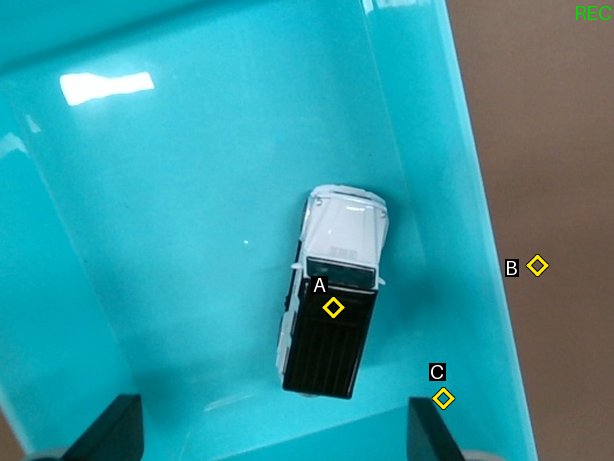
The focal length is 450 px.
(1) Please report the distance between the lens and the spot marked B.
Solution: 31.0 cm.
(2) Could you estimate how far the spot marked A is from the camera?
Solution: 25.9 cm.
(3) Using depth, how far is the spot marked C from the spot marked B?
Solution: 11.5 cm.
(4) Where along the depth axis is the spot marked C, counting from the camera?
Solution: 32.0 cm.
